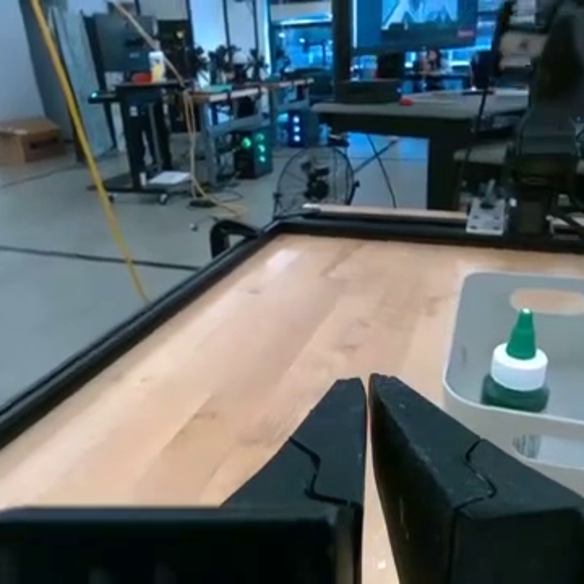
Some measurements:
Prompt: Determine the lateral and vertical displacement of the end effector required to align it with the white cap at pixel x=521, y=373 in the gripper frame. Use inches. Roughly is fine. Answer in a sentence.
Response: To line the gripper up with the white cap at pixel x=521, y=373 in its own frame, it should move 4 inches right and 3 inches down.

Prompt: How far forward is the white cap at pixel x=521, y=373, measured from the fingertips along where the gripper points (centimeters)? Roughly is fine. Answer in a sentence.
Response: The forward distance from the fingertips along the tool axis to the white cap at pixel x=521, y=373 is 15 centimeters.

